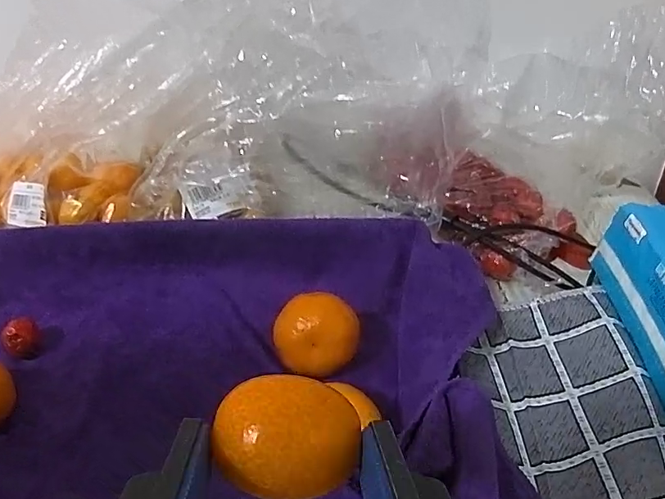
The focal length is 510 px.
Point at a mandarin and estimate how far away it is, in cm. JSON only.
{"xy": [315, 333], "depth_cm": 24.2}
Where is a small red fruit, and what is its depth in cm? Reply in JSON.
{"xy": [20, 335], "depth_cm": 26.8}
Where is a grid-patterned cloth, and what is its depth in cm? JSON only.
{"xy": [563, 388], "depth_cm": 24.6}
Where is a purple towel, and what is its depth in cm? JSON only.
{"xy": [154, 274], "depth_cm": 32.1}
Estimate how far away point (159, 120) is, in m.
0.35
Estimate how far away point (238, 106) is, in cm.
30.3
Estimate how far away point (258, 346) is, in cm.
27.5
